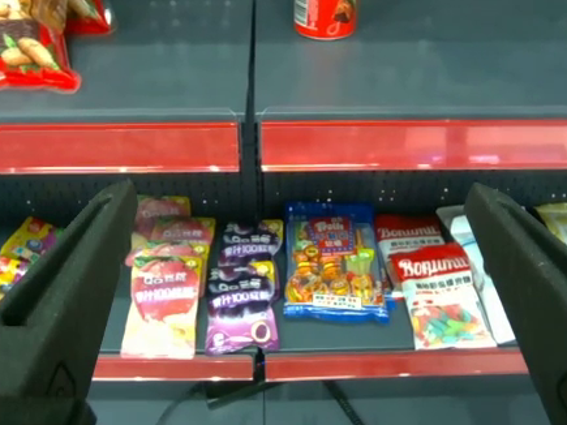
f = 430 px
Along the camera's viewing axis, pixel 0,265 is 0.708 m out.
The camera is separated from pixel 372,153 by 0.342 m.
Checking pixel 360,331 against pixel 219,247, the one with less depth is pixel 360,331.
Between pixel 469,357 and pixel 333,224, the one lying at greater depth is pixel 333,224.
The Euclidean distance from pixel 179,317 to pixel 372,153 measures 0.422 m.
